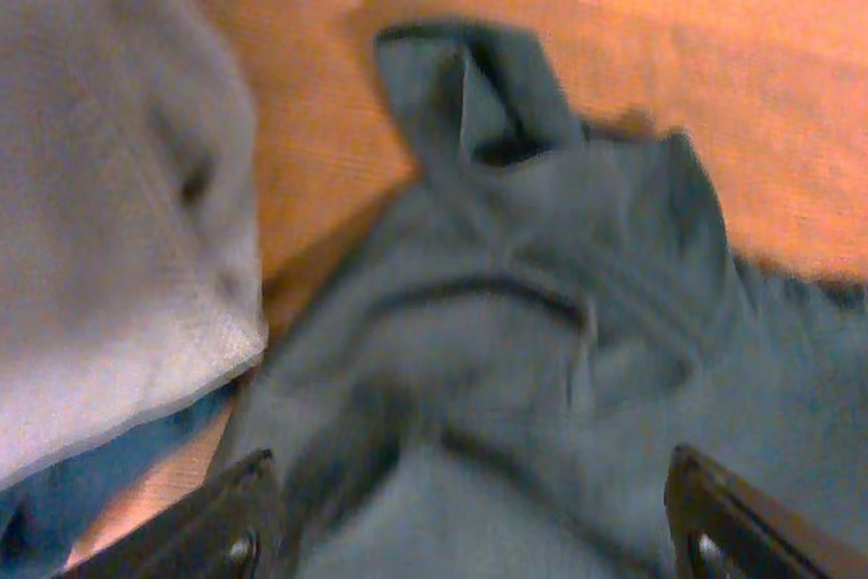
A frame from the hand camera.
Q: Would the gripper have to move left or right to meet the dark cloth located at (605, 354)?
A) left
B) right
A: B) right
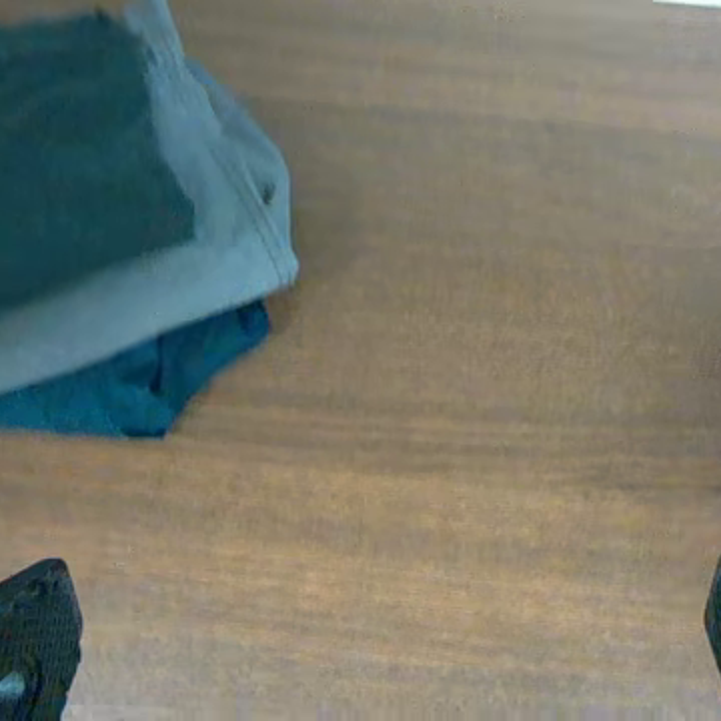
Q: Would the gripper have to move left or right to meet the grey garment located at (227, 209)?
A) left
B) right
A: A) left
